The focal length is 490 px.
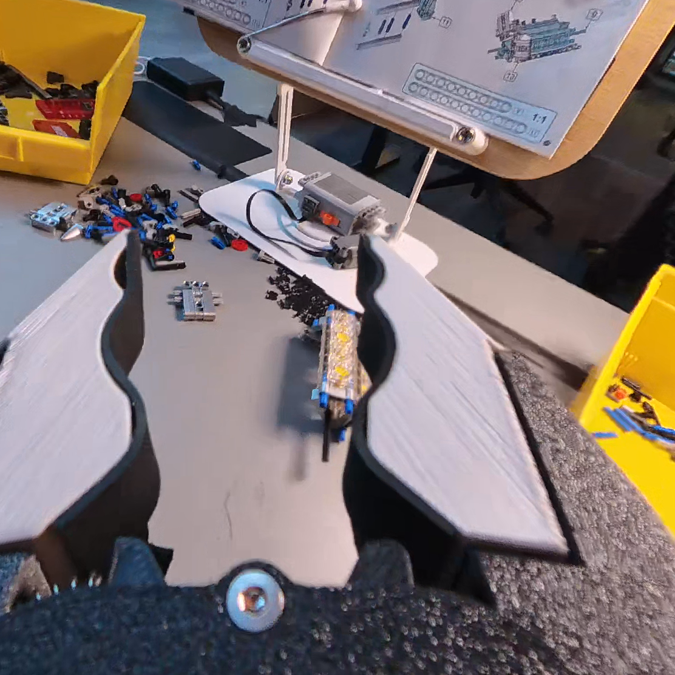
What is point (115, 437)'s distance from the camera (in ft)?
0.23

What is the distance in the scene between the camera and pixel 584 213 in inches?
106.28

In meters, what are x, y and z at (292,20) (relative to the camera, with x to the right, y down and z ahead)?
(-0.037, -0.245, 0.352)

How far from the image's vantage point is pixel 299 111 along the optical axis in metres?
2.48

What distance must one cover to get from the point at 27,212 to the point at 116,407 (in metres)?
0.41

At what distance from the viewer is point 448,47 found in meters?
0.35

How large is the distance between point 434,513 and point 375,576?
13mm

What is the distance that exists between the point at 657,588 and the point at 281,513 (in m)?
0.24

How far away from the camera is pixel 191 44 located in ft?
9.50

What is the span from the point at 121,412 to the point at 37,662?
0.04m

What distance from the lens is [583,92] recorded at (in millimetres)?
334

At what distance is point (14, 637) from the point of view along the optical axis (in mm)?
47

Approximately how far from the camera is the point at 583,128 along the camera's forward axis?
0.35 meters

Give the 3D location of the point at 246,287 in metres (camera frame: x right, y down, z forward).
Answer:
(-0.083, -0.045, 0.413)

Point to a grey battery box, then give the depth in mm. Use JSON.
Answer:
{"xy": [334, 201], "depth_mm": 479}
